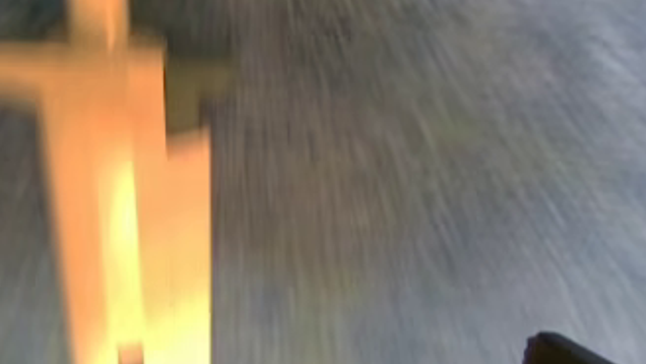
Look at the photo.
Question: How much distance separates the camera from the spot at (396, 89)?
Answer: 151 millimeters.

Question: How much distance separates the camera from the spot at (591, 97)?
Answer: 157 millimeters.

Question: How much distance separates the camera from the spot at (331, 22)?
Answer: 142 millimeters.

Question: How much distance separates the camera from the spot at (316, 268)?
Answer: 169 millimeters.

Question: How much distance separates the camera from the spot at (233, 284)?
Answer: 169 millimeters.

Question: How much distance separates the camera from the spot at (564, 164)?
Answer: 164 millimeters.

